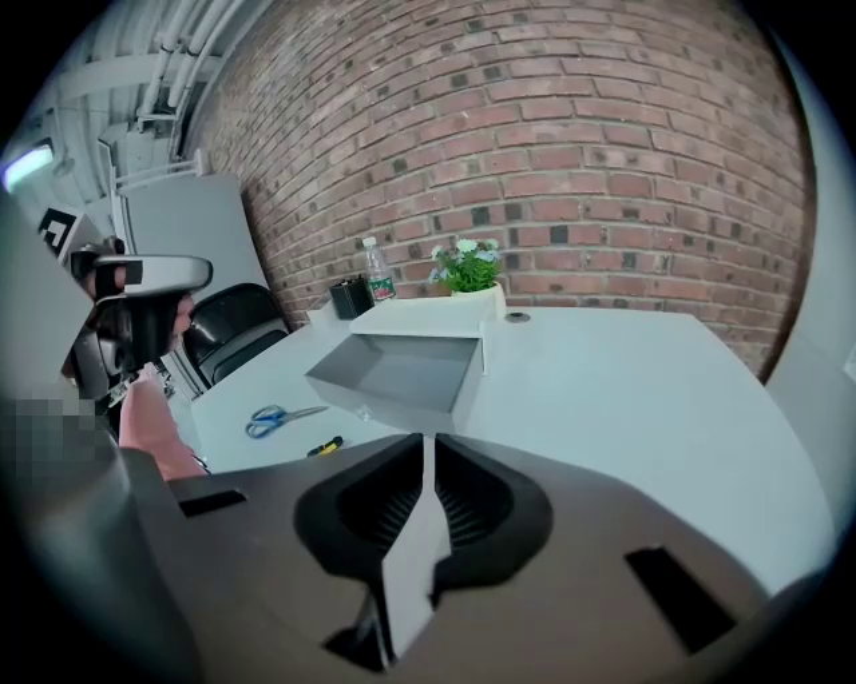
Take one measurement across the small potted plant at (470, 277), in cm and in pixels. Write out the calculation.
Real size: about 13.8 cm
Opposite edges: (430, 277), (495, 277)
Apparent size = 495 - 430 = 65 px
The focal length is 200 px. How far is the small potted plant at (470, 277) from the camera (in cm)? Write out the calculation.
Distance = focal length * real size / apparent size = 200 * 13.8 / 65 = 42.5 cm
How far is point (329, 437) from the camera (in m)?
0.233
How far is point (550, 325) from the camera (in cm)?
37.7
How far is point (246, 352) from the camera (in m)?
0.664
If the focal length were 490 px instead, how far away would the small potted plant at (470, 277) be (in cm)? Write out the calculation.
Distance = focal length * real size / apparent size = 490 * 13.8 / 65 = 104.0 cm
